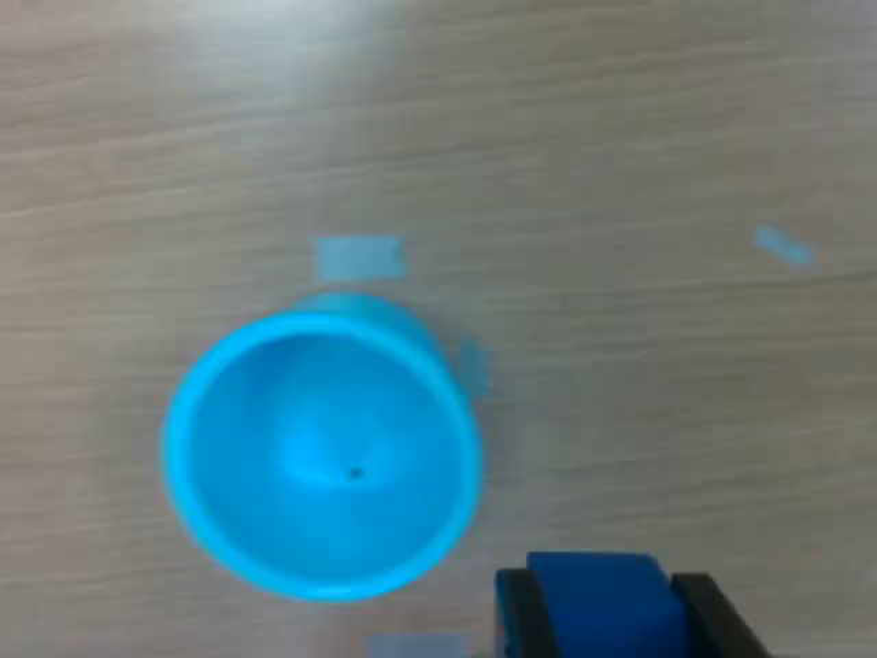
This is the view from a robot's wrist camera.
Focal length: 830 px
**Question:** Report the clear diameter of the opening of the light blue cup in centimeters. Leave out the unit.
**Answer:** 8.8

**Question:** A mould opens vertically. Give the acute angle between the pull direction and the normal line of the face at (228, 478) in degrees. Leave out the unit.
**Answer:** 87

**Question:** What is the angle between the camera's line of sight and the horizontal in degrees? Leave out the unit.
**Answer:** 75

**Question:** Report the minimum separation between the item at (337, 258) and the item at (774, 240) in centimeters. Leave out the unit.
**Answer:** 13.0

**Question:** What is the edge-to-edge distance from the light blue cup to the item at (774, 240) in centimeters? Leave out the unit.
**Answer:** 12.1

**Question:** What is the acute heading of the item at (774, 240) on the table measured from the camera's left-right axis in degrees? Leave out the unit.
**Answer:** 28

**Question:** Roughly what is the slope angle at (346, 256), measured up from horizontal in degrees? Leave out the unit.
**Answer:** 0

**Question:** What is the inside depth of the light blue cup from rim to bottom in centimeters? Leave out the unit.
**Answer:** 7.3

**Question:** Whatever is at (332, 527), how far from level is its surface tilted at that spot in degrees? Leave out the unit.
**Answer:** 89

